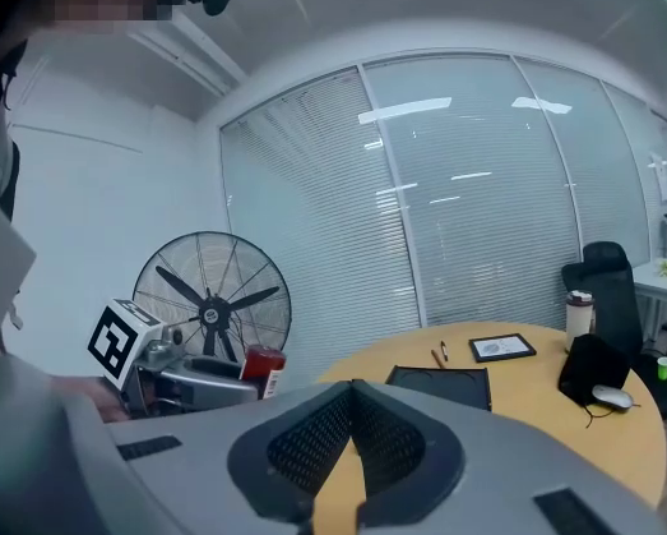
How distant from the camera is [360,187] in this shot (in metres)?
1.003

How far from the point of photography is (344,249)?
1.042 m

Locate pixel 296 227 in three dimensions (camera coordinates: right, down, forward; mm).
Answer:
(-214, -229, 1110)

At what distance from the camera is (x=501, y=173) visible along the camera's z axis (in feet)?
2.556

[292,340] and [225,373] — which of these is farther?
[292,340]

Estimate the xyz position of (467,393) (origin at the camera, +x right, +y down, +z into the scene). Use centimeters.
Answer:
(28.5, 26.7, 30.4)

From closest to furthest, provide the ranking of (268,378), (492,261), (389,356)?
(268,378)
(389,356)
(492,261)

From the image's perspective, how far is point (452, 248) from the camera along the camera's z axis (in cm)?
88.8

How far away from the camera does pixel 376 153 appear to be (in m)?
0.968

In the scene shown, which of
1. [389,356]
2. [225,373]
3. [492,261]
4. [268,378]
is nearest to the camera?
[268,378]

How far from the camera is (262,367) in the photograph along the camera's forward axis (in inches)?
6.94

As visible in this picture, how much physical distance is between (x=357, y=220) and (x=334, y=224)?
12.7 centimetres

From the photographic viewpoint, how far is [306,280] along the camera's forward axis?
110.9 centimetres

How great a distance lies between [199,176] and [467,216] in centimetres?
179.2

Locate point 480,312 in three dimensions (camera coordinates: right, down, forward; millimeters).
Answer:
(791, 228, 855)

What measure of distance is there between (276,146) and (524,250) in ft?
5.191

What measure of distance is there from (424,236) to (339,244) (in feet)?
1.463

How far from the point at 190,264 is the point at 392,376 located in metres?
0.937

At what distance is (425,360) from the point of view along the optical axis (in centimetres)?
59.0

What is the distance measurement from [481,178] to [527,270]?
562mm

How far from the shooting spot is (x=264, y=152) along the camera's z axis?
3.773 feet

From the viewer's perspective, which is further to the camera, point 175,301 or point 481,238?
point 481,238

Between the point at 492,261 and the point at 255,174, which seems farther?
the point at 255,174
